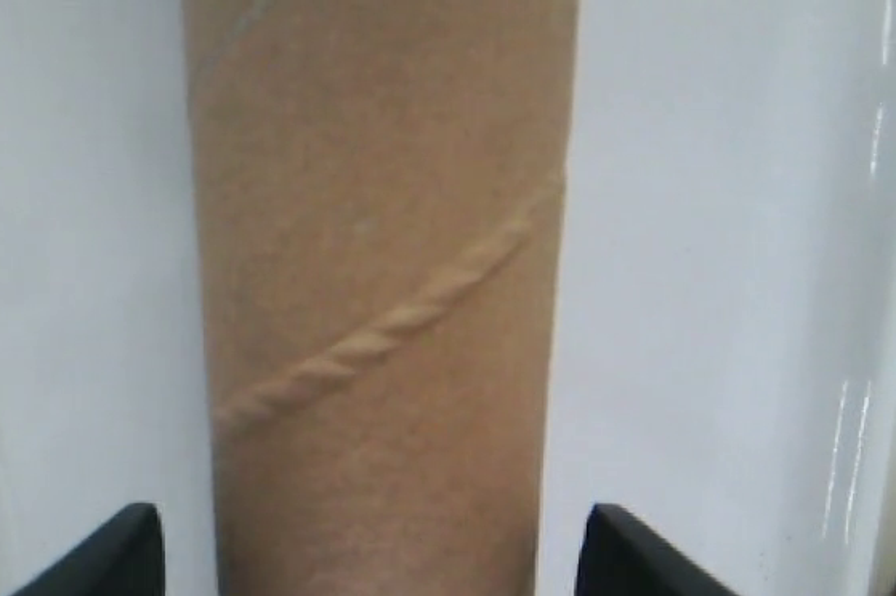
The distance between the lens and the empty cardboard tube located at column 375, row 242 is 8 centimeters.
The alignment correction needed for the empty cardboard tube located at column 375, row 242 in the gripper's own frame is 0 centimeters to the left and 5 centimeters up.
